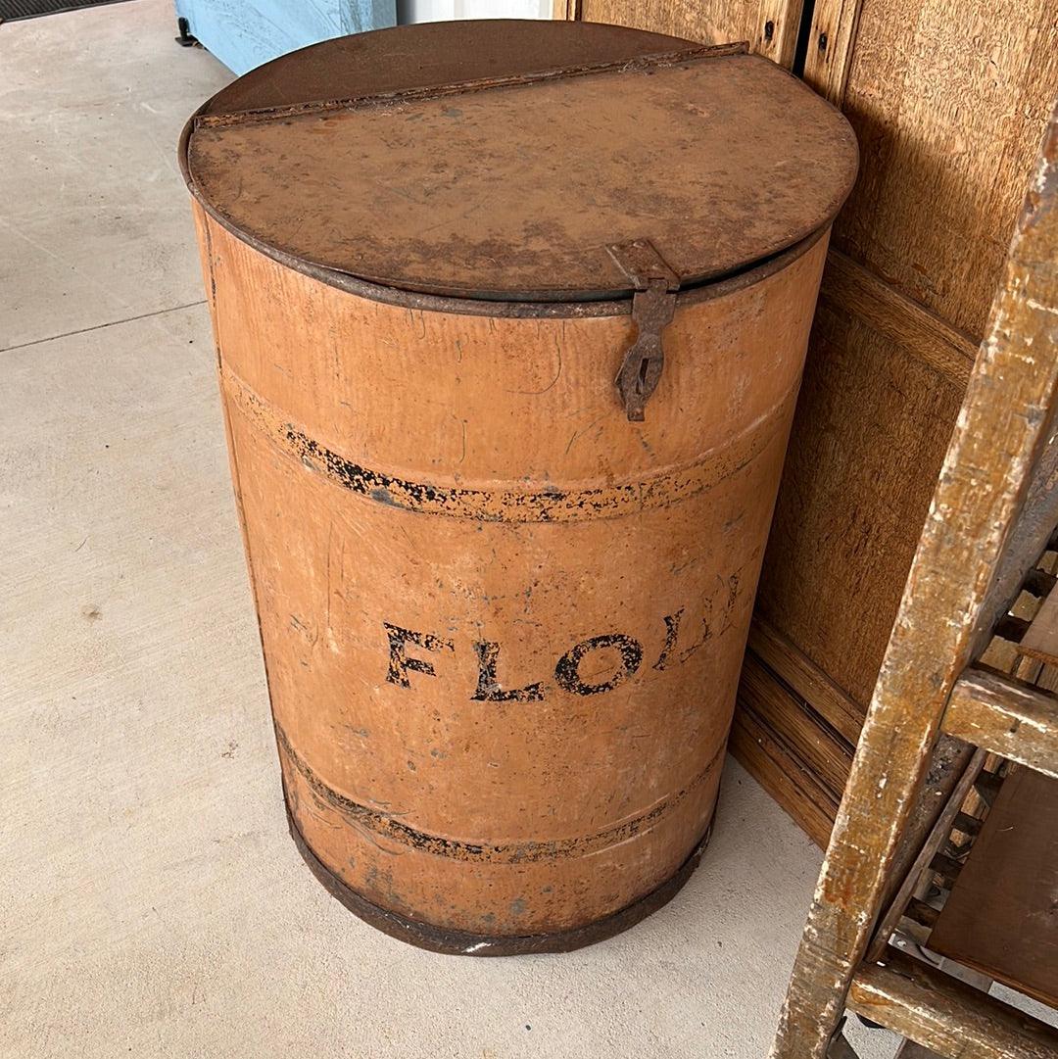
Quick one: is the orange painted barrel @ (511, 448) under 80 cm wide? yes
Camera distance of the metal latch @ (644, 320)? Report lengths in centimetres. 128.7 cm or so.
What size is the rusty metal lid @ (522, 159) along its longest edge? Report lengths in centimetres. around 51.1 cm
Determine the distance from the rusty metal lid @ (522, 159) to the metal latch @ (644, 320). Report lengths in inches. Looks like 8.8 in.
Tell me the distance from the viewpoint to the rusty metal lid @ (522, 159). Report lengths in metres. Close to 1.440 m.
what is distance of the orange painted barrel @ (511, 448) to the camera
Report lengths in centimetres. I'd say 135.5 cm.
